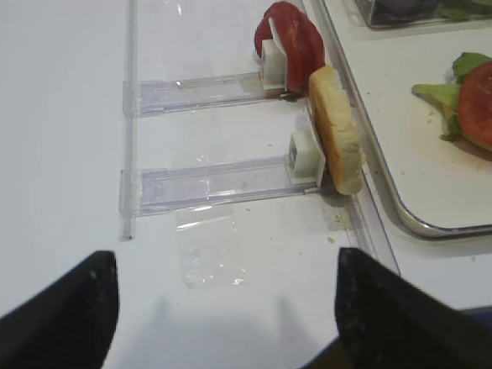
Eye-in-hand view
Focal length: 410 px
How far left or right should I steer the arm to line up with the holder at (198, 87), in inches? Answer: left 0.7 inches
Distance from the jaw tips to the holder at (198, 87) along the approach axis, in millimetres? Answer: 225 millimetres
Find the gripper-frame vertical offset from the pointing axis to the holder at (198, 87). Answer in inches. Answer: up 0.9 inches
